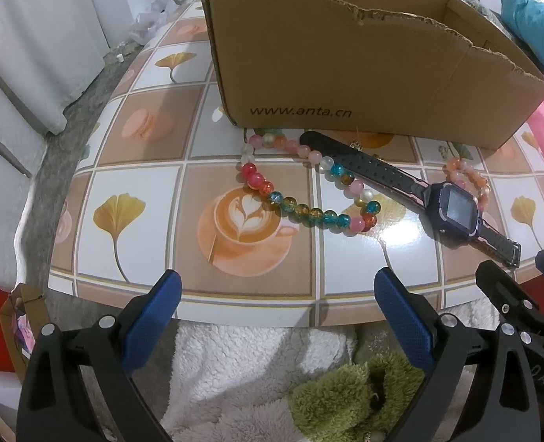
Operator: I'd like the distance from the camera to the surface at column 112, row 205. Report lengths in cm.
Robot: 16.6
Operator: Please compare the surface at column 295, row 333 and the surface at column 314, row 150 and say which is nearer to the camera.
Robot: surface at column 295, row 333
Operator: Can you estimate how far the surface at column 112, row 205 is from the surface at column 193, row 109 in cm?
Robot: 11.1
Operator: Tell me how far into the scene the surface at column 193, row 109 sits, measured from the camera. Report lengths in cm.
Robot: 19.8
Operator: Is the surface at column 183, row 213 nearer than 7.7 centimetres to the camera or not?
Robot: no
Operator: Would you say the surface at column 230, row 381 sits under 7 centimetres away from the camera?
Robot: no
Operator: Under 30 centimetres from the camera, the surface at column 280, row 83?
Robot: yes
